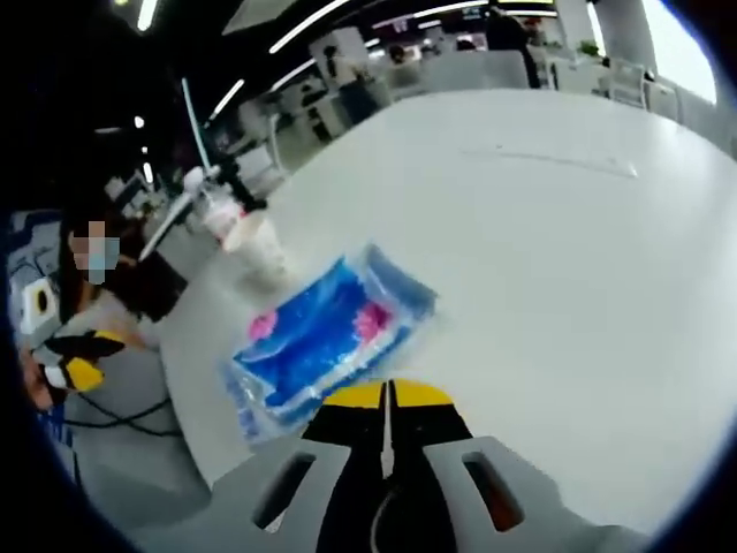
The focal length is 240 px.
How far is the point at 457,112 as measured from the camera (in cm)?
51.5

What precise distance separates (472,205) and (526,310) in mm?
142

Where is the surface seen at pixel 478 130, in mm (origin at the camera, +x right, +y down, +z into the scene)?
(195, -273, 394)

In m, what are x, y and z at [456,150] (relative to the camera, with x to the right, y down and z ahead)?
(0.131, -0.202, 0.361)

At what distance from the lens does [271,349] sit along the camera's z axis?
174mm

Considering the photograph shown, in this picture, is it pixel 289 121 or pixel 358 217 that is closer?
pixel 358 217

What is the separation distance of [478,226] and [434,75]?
94.7cm

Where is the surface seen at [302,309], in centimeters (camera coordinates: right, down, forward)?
(-7.0, 3.5, 21.4)

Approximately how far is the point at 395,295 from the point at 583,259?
0.17 meters

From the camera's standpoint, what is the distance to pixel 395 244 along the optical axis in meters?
0.26

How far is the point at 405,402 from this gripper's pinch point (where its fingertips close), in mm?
38

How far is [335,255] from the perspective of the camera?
0.29m

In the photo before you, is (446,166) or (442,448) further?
(446,166)

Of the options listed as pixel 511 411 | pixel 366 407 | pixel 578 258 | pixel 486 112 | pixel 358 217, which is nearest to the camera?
pixel 366 407

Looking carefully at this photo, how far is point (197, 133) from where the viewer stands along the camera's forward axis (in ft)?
1.13

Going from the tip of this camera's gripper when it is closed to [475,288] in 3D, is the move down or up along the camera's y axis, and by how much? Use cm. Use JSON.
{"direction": "up", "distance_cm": 4.1}

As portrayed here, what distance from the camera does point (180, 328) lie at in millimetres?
335

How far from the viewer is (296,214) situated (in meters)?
0.41

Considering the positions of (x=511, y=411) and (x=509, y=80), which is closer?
(x=511, y=411)

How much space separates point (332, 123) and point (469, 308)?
418.0 cm

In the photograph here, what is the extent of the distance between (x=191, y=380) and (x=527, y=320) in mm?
393

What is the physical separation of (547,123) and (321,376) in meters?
0.56

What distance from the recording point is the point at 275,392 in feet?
0.55

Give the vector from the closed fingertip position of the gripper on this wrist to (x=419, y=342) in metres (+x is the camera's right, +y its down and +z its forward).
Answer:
(0.020, -0.001, 0.049)

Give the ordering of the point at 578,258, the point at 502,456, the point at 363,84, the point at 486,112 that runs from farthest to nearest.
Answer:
the point at 363,84, the point at 486,112, the point at 578,258, the point at 502,456

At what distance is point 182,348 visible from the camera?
0.29m

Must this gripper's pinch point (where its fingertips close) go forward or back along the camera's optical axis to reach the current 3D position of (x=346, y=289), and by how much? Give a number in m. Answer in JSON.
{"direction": "forward", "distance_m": 0.051}
